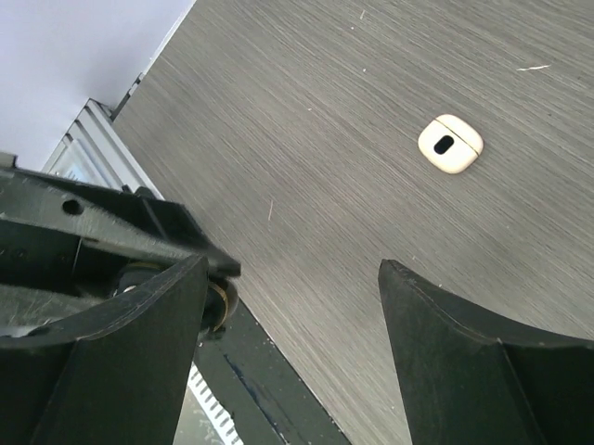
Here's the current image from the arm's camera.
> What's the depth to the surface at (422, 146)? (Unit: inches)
About 13.3 in.
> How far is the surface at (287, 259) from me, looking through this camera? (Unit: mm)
Roughly 407 mm.
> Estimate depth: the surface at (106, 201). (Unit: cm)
It's 19.3 cm away.
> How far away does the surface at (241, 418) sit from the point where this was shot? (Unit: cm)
Looks like 40.5 cm.
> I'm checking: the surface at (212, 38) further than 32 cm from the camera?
yep
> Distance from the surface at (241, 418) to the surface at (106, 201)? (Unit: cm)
approx 31.7 cm
